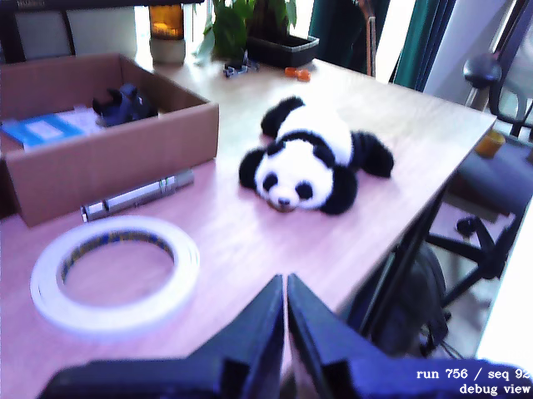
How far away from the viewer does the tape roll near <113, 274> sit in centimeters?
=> 28.8
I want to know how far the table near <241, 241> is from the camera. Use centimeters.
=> 33.4
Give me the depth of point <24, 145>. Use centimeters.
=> 41.3
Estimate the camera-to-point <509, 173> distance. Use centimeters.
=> 106.0
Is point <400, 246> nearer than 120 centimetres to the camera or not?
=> yes
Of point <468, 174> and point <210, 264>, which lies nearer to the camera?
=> point <210, 264>
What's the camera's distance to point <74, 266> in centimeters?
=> 28.9
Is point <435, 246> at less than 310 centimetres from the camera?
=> yes
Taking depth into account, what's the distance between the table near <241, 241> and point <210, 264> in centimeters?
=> 3.9
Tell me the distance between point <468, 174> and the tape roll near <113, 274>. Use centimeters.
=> 109.3
